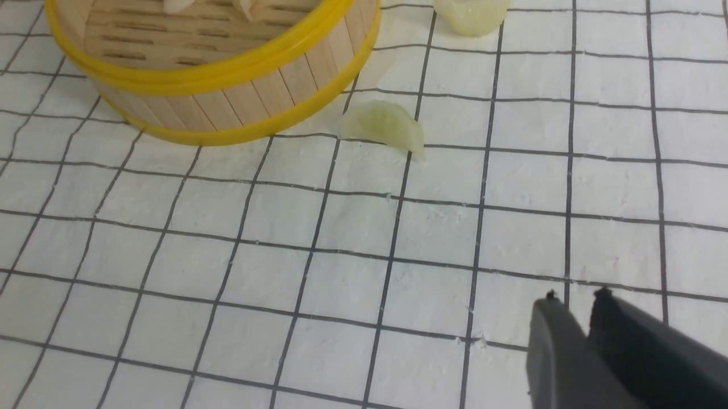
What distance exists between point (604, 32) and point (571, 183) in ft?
0.420

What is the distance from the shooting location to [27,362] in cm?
31.4

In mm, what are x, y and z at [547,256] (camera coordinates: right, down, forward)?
(99, 24, 296)

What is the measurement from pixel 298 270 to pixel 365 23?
18.4 cm

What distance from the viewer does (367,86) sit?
0.375 meters

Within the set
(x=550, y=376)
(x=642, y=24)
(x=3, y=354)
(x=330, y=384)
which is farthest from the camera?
(x=642, y=24)

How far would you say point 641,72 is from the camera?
34.5 cm

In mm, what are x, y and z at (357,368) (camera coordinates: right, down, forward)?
(-9, 85, 283)

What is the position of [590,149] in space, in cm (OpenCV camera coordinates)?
(13.5, -4.1, 32.4)

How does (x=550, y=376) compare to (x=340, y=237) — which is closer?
(x=550, y=376)

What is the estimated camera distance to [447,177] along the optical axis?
12.97 inches

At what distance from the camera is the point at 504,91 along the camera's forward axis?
1.163 feet

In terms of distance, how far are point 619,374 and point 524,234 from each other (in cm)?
21.8

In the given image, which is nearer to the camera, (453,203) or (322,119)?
(453,203)

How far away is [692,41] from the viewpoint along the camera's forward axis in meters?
0.351

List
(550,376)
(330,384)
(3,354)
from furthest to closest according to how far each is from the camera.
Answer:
(3,354) > (330,384) > (550,376)

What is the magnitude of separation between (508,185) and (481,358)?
10.8cm

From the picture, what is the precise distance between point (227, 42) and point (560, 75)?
233 millimetres

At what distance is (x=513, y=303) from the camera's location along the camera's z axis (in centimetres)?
28.7

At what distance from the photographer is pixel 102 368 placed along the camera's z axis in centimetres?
30.5

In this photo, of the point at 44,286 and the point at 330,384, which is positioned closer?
the point at 330,384

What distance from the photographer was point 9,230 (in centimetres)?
35.8

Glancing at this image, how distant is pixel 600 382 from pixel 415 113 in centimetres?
29.0
